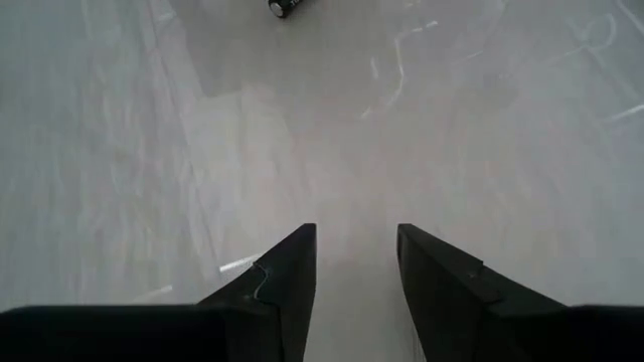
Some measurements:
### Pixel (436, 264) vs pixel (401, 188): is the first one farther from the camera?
No.

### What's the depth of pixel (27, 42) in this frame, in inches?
8.0

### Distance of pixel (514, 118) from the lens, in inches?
6.9

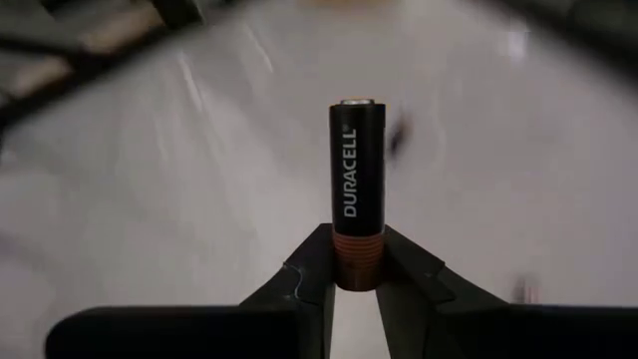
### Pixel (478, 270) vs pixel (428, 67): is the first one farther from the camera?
No.

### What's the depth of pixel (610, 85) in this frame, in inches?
12.1

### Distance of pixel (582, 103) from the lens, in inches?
12.1

